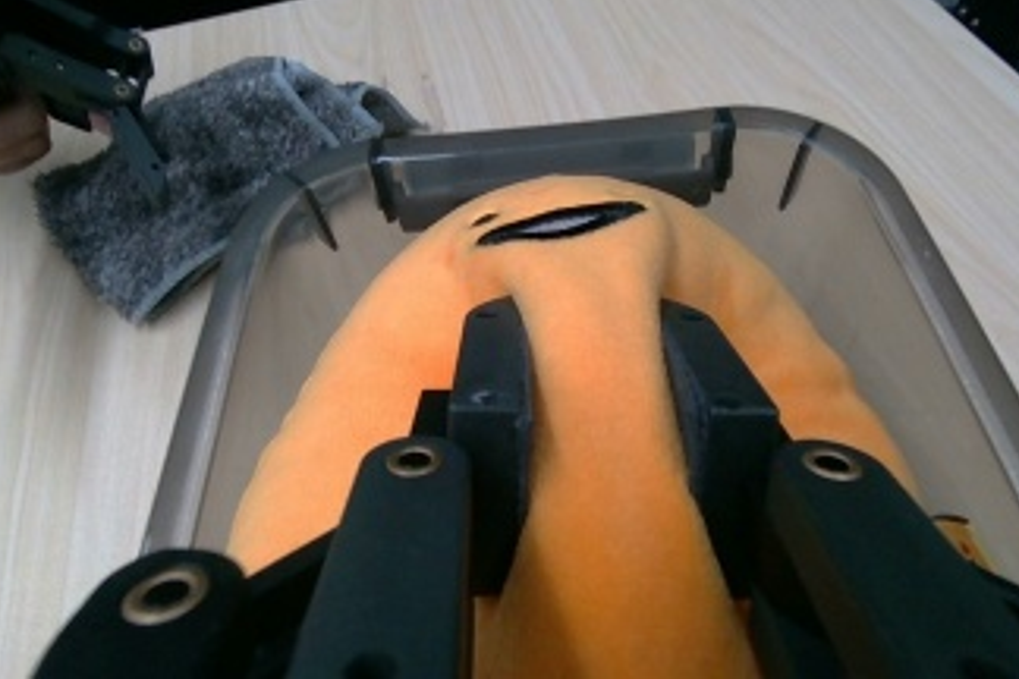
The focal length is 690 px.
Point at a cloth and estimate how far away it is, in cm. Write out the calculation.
Location: (240, 124)
Endpoints: (74, 263), (327, 81)
Span in the image = sqrt((327 - 74)^2 + (263 - 81)^2) = 312 px
Actual span: about 15.1 cm
Distance = focal length * actual span / span in the image = 690 * 15.1 / 312 = 33.4 cm
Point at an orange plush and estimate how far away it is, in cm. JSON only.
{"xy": [583, 246], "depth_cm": 12.1}
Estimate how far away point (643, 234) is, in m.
0.13
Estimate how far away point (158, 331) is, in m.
0.32
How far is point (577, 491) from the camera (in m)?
0.08
